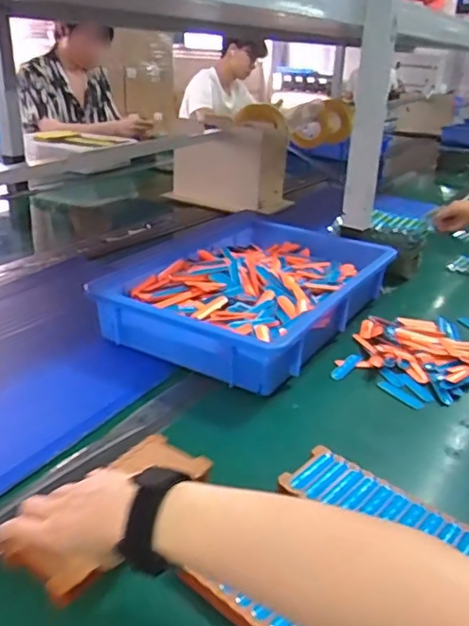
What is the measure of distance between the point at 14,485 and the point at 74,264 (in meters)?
0.561

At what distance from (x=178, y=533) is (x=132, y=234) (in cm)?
95.7

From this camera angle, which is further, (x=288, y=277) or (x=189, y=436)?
(x=288, y=277)

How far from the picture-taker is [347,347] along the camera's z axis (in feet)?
2.667

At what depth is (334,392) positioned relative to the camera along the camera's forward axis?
71.0cm

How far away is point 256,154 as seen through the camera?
1.373 meters

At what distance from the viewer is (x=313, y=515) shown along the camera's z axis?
0.302m

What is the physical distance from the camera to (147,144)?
1892 mm

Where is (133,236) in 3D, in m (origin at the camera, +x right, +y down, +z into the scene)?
(-0.210, -0.159, 1.202)

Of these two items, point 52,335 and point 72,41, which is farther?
point 72,41

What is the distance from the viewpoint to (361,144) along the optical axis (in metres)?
0.951

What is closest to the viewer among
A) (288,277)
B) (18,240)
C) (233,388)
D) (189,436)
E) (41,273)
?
(189,436)

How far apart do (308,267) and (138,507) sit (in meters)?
0.662

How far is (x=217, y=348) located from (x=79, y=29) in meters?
1.946

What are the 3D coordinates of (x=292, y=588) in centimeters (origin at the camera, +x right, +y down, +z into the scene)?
(2.8, 13.4, 28.6)

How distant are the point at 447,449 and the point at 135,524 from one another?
410 mm

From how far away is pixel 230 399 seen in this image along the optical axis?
0.678 metres

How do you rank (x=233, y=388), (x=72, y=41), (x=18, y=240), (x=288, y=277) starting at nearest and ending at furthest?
(x=233, y=388), (x=288, y=277), (x=18, y=240), (x=72, y=41)

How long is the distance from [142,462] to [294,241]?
61.7cm

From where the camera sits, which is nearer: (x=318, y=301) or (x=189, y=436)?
(x=189, y=436)

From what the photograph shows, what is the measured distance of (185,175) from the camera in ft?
4.937

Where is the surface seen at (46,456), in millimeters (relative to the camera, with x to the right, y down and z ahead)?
(-181, 139, 568)

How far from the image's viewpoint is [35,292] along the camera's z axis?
0.919 m
